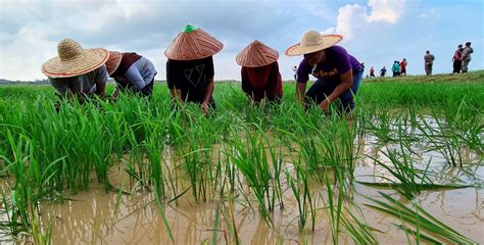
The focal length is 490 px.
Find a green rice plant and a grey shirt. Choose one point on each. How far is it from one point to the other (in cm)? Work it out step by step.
Green rice plant: at (254, 167), depth ≈ 191.0 cm
Grey shirt: at (80, 82), depth ≈ 343.4 cm
Difference across the image ≈ 127.9 cm
Depth difference = 343.4 - 191.0 = 152.4 cm
Straight-line distance = sqrt(difference across the image^2 + depth difference^2) = sqrt(127.9^2 + 152.4^2) = 199.0 cm
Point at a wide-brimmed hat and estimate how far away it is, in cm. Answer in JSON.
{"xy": [74, 60], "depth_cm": 325.0}
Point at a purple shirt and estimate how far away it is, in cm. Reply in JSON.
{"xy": [329, 66], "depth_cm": 351.8}
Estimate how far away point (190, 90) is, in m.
3.76
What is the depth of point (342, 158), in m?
2.12
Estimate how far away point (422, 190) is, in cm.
204.4
